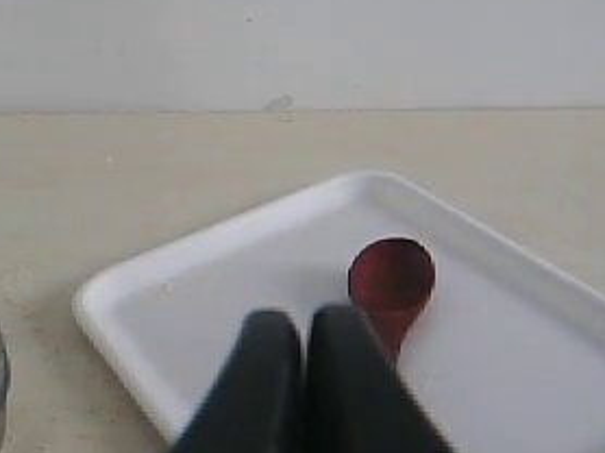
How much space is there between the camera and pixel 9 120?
0.78 metres

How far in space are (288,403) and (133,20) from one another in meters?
0.66

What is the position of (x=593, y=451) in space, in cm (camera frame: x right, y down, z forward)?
(11.1, 8.5, 42.3)

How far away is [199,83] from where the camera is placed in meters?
0.74

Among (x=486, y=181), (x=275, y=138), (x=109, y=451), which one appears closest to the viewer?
(x=109, y=451)

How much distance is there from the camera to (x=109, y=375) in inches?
19.72

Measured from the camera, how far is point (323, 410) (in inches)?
3.78

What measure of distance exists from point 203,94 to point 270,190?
0.14m

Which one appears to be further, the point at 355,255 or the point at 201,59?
the point at 201,59

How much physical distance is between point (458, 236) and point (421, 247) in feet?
0.14

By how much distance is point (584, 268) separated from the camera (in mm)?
527

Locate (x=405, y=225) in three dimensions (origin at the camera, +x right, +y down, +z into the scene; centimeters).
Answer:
(5.5, -0.1, 57.8)

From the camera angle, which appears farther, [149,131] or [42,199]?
[149,131]

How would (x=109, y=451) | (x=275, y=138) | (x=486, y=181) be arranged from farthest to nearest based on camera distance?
(x=275, y=138) → (x=486, y=181) → (x=109, y=451)

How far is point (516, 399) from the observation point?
0.45 metres

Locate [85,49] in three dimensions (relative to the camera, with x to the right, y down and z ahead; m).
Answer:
(-0.152, -0.124, 0.745)

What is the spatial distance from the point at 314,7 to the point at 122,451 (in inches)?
13.26

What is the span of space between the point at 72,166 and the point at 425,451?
0.63 m

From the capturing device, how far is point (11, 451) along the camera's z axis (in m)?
0.47

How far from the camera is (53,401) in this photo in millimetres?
490

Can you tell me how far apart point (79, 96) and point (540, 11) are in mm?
333

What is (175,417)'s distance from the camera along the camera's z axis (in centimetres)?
46.0

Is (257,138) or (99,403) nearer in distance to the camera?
(99,403)
